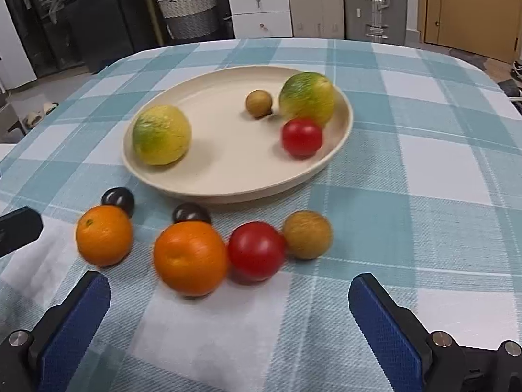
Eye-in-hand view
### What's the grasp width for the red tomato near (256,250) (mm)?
Approximately 35 millimeters.

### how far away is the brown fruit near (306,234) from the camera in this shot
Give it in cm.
Approximately 17 centimeters.

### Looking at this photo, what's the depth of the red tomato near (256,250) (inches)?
Approximately 6 inches.

